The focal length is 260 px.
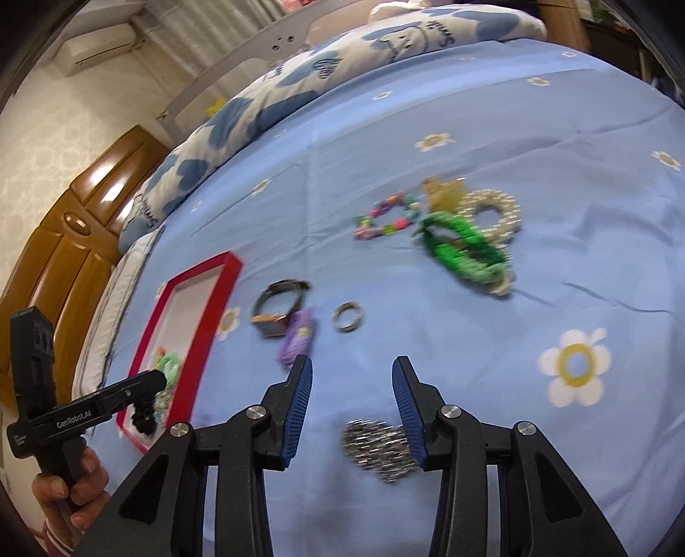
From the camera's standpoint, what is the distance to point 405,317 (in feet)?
0.599

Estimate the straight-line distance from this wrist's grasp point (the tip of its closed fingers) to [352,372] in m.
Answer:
0.053

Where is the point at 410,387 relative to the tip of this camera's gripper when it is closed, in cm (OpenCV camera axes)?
(2.2, -0.2, -3.7)

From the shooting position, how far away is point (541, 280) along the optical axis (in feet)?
0.463

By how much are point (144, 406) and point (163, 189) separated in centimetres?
88.0

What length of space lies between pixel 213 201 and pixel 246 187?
15.4 cm

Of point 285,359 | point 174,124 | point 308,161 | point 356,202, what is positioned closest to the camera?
point 285,359

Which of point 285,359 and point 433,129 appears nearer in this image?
point 285,359

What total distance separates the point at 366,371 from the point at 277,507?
124mm

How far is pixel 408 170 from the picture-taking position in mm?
276

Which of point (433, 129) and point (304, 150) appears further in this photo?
point (304, 150)

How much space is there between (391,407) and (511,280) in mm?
116

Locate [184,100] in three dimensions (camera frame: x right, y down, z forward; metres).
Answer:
(-1.076, -1.268, 1.121)

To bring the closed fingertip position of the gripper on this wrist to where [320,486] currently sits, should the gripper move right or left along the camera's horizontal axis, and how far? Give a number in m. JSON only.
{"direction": "left", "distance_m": 0.019}

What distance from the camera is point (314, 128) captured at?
0.522 meters

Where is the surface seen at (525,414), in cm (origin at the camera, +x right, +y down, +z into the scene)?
(9.4, 6.4, 10.6)

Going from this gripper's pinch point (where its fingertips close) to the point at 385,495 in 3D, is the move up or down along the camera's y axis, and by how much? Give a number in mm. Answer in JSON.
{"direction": "down", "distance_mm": 80}

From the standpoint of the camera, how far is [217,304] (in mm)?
295

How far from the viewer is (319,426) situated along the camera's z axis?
0.165 meters

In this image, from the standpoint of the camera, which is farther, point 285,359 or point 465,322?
point 285,359

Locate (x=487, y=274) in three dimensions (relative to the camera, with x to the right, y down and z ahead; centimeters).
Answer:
(9.0, -1.2, 15.2)

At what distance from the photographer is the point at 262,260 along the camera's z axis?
0.318m

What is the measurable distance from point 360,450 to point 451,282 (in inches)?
5.12

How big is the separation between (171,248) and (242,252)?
1.334ft

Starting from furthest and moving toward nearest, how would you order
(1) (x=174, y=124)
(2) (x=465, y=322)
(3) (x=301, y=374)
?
(1) (x=174, y=124)
(2) (x=465, y=322)
(3) (x=301, y=374)

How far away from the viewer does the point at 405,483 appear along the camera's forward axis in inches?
4.64

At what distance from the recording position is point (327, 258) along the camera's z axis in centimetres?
25.9
